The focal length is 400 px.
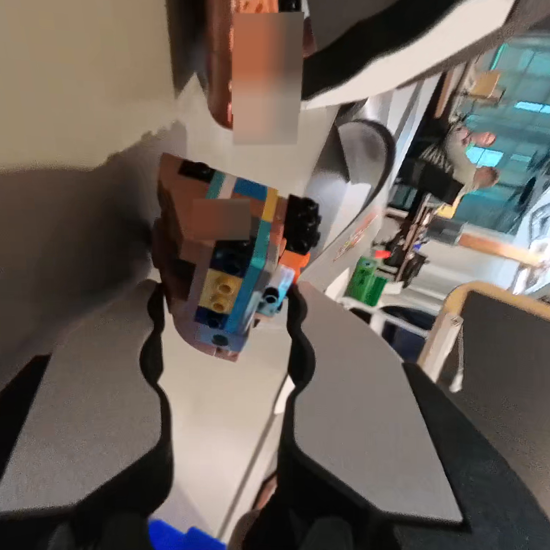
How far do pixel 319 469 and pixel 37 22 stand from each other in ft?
0.334

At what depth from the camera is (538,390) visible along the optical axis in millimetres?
570

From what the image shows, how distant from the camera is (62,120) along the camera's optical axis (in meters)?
0.091

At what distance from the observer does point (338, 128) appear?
0.968 feet

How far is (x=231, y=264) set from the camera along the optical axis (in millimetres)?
103

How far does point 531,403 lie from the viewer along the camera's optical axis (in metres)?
0.566

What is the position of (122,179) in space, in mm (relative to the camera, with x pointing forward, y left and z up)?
(116, 46, 28)

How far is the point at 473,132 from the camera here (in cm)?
553.8

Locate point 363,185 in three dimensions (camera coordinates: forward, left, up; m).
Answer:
(0.479, -0.094, 0.098)

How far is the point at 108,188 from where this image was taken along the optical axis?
11.2 centimetres

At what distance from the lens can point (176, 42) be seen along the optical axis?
4.73 inches

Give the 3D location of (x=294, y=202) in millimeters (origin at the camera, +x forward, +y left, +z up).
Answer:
(119, -4, 20)

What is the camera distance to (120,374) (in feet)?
0.270
